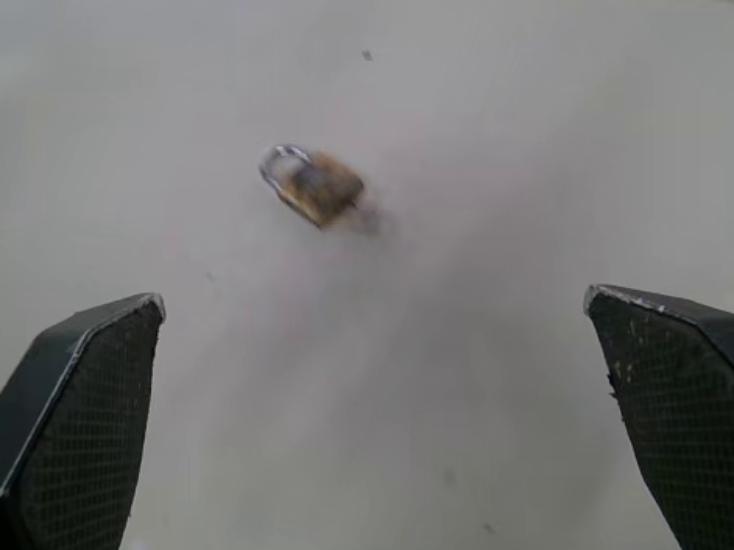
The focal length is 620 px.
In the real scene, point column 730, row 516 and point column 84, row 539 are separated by 72 millimeters, point to point.
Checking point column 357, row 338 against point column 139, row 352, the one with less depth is point column 139, row 352.
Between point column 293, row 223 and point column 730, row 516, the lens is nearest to point column 730, row 516.
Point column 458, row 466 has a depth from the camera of 145 millimeters.
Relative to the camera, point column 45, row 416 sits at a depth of 60 millimeters.
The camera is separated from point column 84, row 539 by 65 millimeters.
